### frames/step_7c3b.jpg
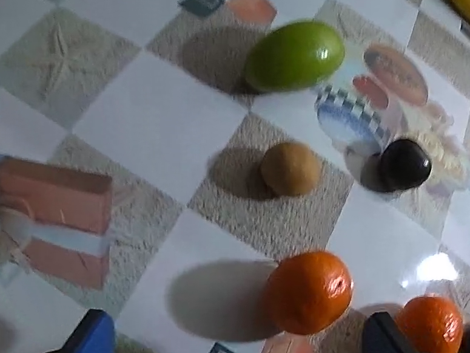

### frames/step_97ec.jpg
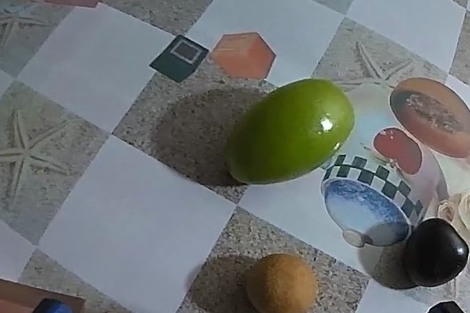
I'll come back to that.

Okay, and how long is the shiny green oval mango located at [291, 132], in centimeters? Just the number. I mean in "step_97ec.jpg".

5.7

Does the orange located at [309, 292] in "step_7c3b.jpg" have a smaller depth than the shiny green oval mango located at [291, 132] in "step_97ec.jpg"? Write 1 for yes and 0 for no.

1

